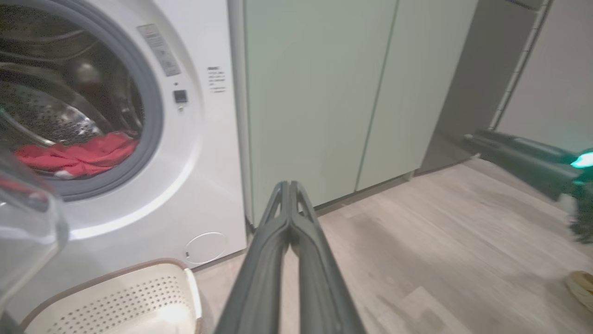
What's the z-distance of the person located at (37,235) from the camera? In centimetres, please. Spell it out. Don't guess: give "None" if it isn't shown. None
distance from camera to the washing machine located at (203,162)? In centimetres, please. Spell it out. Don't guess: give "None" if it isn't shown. Fifty centimetres
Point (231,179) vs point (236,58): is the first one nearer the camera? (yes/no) No
